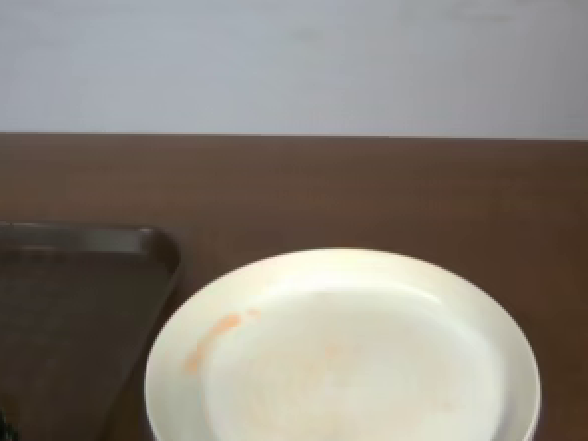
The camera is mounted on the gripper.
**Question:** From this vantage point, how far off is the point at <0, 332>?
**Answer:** About 39.2 centimeters.

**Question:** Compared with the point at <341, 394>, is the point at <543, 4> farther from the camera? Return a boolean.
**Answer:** True

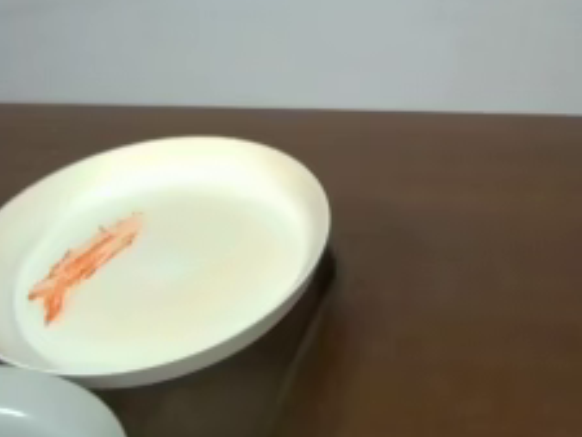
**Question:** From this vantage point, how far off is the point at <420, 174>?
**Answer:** About 53.8 centimeters.

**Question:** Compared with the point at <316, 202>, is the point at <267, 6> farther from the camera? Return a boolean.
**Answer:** True

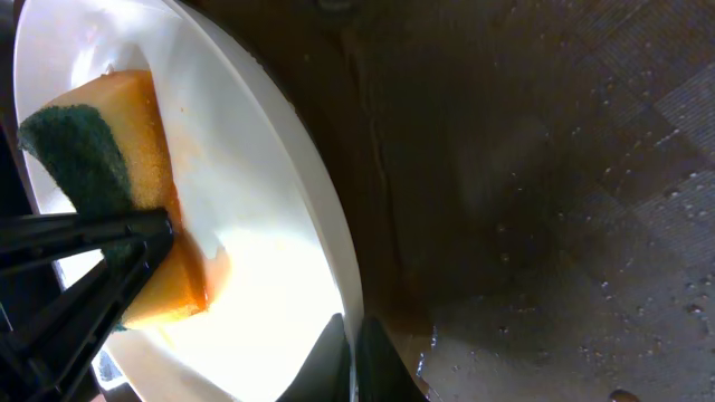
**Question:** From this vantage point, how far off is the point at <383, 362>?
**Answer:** About 6.7 centimeters.

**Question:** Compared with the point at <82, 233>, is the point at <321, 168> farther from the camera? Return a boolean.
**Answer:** False

